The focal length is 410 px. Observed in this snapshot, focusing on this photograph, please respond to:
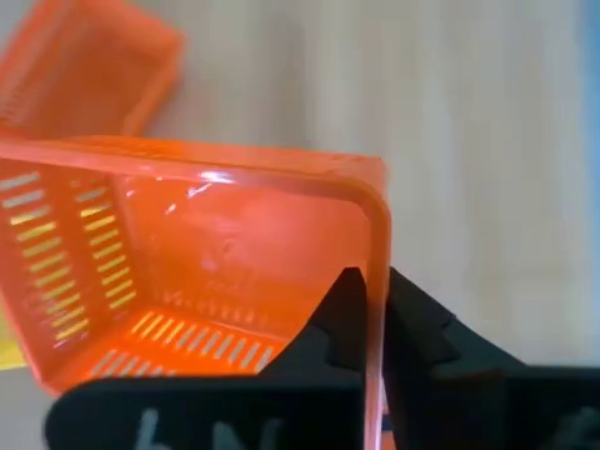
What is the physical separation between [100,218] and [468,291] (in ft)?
0.769

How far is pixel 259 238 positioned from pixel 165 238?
44 millimetres

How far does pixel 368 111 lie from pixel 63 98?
0.900 feet

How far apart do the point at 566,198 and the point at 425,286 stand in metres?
0.123

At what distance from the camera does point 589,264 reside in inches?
11.27

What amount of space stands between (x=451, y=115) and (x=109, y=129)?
289 millimetres

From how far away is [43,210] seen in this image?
0.151 meters

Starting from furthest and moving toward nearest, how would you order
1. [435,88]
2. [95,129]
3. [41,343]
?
[95,129] > [435,88] > [41,343]

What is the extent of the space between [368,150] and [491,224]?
105 mm

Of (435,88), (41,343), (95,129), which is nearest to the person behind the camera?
(41,343)

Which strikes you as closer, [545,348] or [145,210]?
[145,210]

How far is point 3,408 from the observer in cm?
36.4

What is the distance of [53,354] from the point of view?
15.7 centimetres

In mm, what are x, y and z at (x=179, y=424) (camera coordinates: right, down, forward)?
(-10, 17, 36)

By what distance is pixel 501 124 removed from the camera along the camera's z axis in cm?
27.8

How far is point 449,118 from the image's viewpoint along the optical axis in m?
0.277

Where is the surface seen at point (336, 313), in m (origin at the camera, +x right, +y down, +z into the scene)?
(0.007, 0.017, 0.077)

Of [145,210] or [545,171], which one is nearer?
[145,210]

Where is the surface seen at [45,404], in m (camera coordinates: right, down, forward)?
(-0.227, 0.160, 0.367)

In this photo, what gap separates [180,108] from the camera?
1.285 feet

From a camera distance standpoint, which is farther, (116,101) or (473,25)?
(116,101)

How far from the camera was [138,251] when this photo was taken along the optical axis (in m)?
0.181

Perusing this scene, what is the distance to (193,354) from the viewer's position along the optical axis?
0.540 ft
